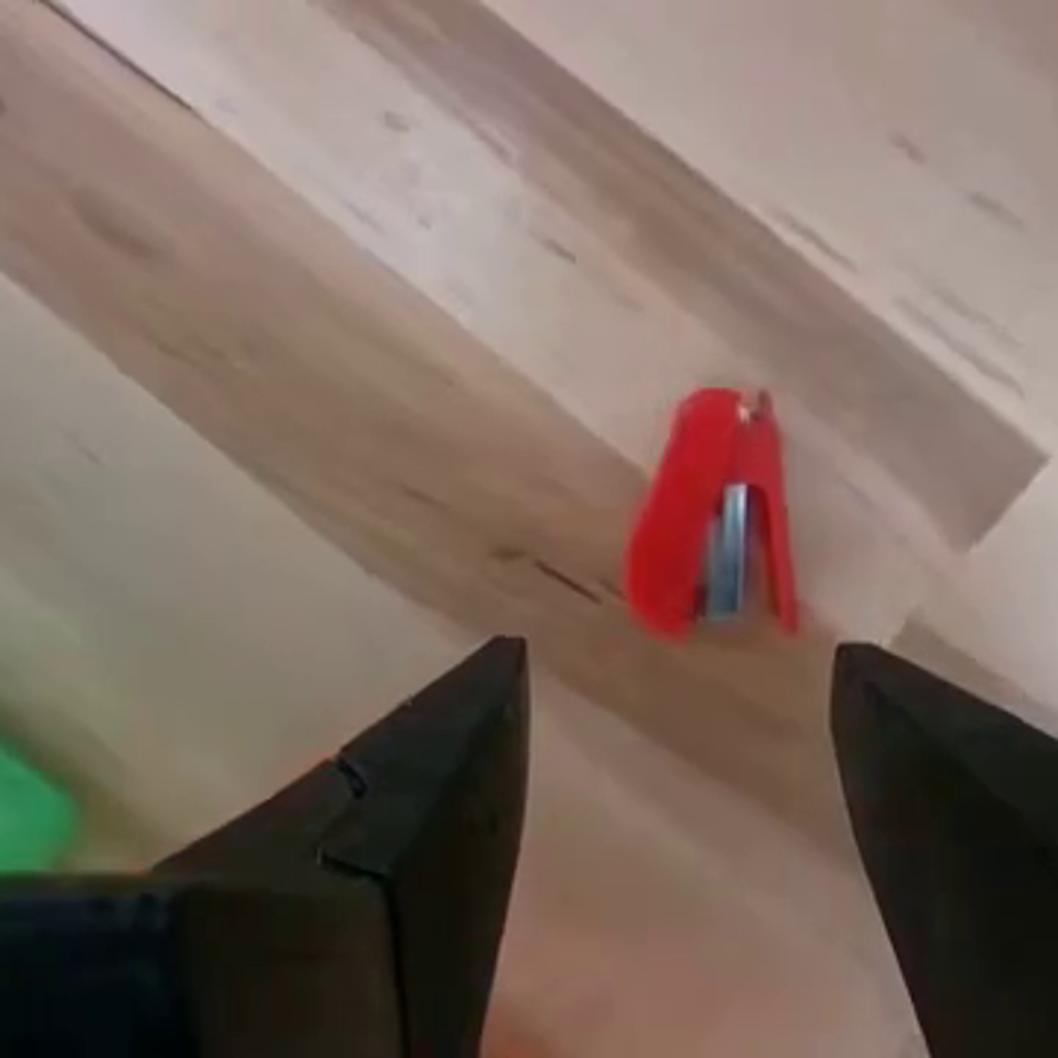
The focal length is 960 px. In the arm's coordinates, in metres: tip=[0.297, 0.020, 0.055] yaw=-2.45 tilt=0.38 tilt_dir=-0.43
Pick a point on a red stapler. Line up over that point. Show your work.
Red stapler: pixel (712, 515)
Going straight down, the gripper lands at: (722, 646)
Offset right in the image: about 0.000 m
Offset up in the image: about 0.022 m
Image right, in the arm's axes = (cos(yaw), sin(yaw)) = (cos(-2.45), sin(-2.45)) = (-0.770, -0.638)
Image up, in the arm's axes = (-sin(yaw), cos(yaw)) = (0.638, -0.770)
Move = offset right * image right + offset up * image up = 0.000 * (-0.770, -0.638) + 0.022 * (0.638, -0.770) = (0.014, -0.017) m
Goal = tip + move = (0.297, 0.020) + (0.014, -0.017) = (0.311, 0.003) m
Distance to move = sqrt(0.014^2 + (-0.017)^2) = 0.022 m
Lined up before moving (within 0.02 m)? 0.022 >= 0.02, so no
